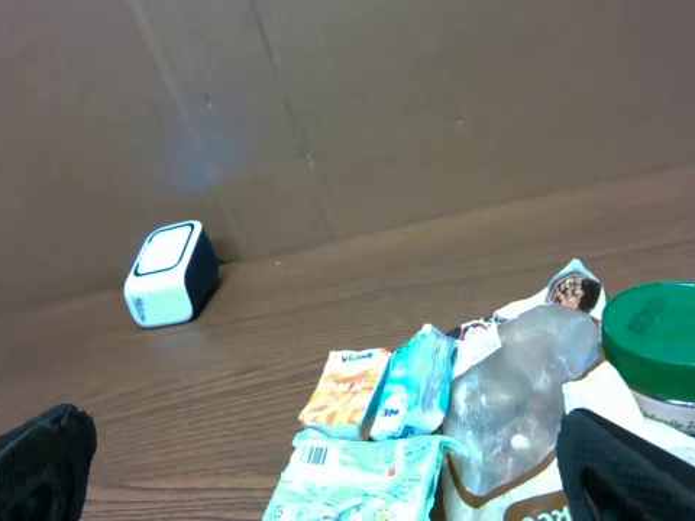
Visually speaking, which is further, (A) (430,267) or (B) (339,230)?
(B) (339,230)

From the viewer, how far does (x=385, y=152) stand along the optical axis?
0.586m

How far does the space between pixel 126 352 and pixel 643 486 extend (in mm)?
570

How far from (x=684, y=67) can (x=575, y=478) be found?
56.1cm

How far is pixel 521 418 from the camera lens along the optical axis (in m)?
0.269

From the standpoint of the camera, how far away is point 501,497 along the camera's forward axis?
0.747 feet

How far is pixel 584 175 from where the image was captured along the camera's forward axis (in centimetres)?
56.3

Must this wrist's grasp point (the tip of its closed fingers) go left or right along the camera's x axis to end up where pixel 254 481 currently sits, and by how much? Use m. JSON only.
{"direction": "left", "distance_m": 0.062}

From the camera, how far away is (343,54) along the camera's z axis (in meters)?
0.539

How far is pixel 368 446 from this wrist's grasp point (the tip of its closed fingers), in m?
0.216

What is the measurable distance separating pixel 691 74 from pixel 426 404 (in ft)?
1.533

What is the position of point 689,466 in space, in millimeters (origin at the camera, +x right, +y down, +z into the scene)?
(51, 31, 71)

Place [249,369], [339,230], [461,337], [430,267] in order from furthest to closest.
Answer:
[339,230] → [430,267] → [249,369] → [461,337]

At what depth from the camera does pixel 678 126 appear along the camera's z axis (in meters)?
0.522

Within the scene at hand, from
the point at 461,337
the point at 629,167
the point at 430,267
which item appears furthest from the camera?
the point at 629,167

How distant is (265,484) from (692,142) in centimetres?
56.4

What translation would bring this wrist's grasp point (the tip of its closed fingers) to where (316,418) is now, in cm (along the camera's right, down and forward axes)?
(-1.9, 7.5, 22.8)

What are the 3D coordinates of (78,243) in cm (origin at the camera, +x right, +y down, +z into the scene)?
(-42.9, -2.7, 73.5)

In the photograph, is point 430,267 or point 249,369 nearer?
point 249,369

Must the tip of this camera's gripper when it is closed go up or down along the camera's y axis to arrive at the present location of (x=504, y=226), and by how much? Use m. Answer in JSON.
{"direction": "up", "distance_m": 0.073}

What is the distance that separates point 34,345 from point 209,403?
15.93 inches

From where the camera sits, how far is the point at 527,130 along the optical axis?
0.548m

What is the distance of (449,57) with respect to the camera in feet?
1.715

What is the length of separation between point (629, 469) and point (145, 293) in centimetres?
56.0

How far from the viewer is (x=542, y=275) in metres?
0.435

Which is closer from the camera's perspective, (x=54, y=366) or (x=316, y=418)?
(x=316, y=418)

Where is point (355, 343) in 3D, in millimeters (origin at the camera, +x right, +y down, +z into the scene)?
(7, 76, 430)
